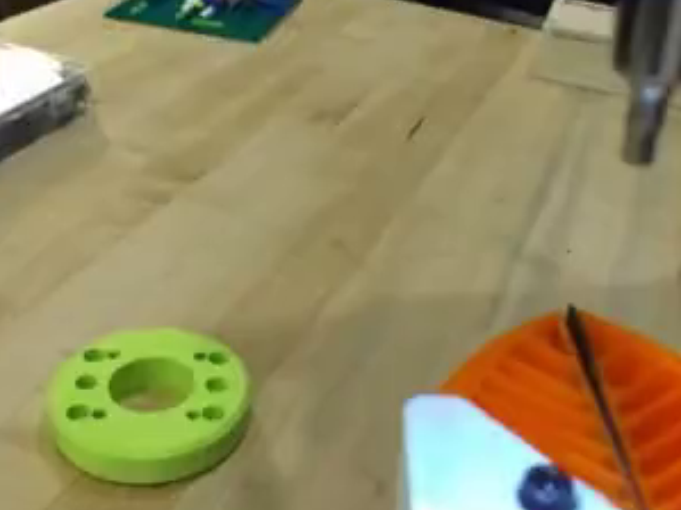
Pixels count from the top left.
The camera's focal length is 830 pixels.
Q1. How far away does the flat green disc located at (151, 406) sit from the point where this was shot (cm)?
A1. 39.1

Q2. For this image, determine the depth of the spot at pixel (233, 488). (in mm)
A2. 357

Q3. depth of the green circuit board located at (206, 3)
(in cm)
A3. 89.4

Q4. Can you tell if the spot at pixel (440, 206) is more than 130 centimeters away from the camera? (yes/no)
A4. No

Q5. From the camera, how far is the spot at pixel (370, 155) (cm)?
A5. 64.0

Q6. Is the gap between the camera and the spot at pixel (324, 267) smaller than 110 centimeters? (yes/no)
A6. Yes

